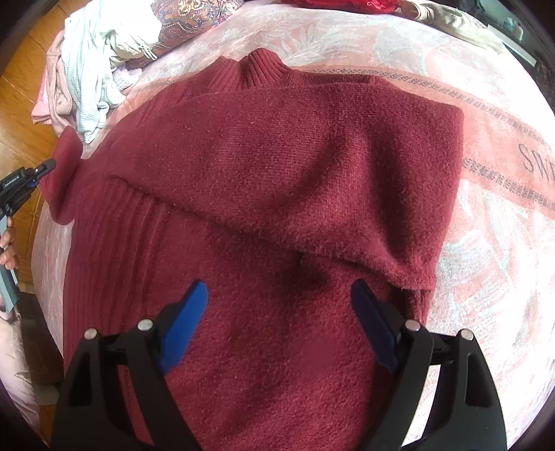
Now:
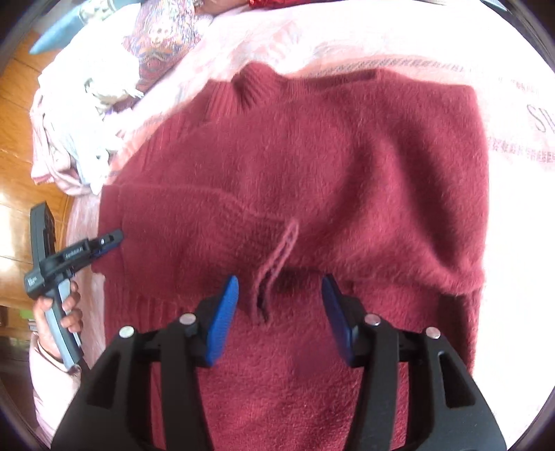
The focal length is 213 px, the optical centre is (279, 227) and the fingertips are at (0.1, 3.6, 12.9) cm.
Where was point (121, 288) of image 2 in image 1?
[87, 233]
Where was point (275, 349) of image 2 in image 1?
[217, 312]
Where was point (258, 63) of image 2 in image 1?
[268, 51]
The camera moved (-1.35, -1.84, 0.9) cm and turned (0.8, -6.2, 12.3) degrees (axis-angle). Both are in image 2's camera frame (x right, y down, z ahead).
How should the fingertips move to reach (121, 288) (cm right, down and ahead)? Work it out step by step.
Match in image 1: (87, 233)
Lens distortion: too large to triangulate
Depth by eye: about 21.5 cm
Right of the camera: about -20.9 cm
Down from the camera: about 8.0 cm
From the fingertips = (right, down, depth) - fingertips = (-20.9, 8.0, 21.5) - (0.1, 3.6, 12.9) = (-21.0, 4.4, 8.6) cm
Would closing now pinch that exact spot? no
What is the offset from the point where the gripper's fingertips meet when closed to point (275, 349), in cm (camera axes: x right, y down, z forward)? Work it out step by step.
Match in image 1: (217, 312)
Lens distortion: too large to triangulate
Depth by eye: about 13.6 cm
Right of the camera: about -0.3 cm
Down from the camera: about 8.8 cm
From the fingertips = (right, down, depth) - fingertips = (-0.3, 8.8, 13.6) - (0.1, 3.6, 12.9) = (-0.4, 5.2, 0.7) cm
Would closing now pinch that exact spot? no
